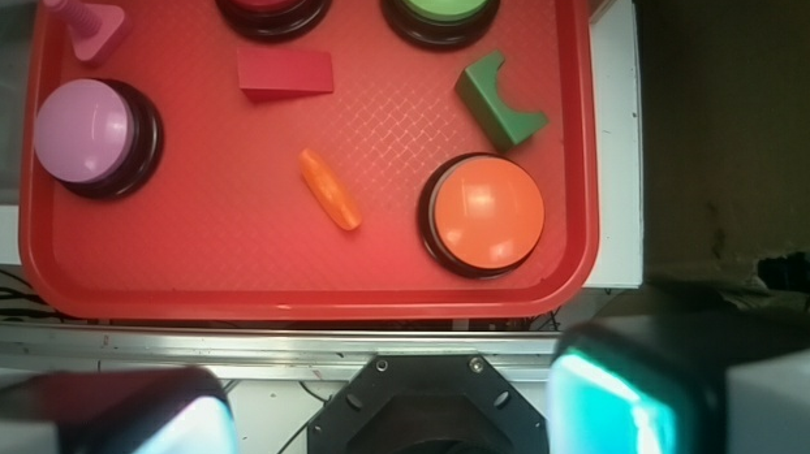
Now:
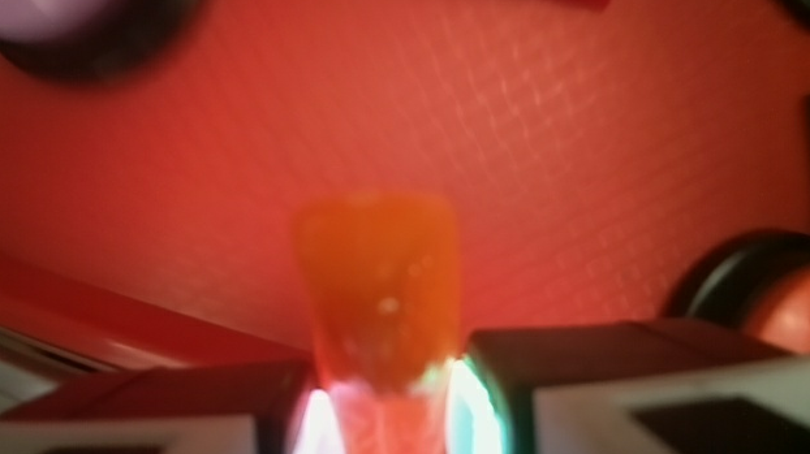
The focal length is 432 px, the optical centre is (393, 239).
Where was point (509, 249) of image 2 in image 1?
[309, 219]
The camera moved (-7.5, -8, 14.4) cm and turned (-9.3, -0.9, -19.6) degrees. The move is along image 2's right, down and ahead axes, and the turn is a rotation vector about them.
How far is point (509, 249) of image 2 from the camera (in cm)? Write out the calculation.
In image 1: (309, 219)
Lens distortion: small
With the camera's turn undone = (309, 219) rotated by (9.3, 0.9, 19.6) degrees = (338, 122)
Parallax in x = 338 - 509 = -171 px
Pixels from centre = 338 - 393 = -55 px
Depth = (focal length * move right - pixels from centre * move ahead) / parallax = (432 * (-7.5) - (-55) * 14.4) / (-171) = (-3240 - (-792)) / (-171) = -2448 / (-171) = 14.3 cm
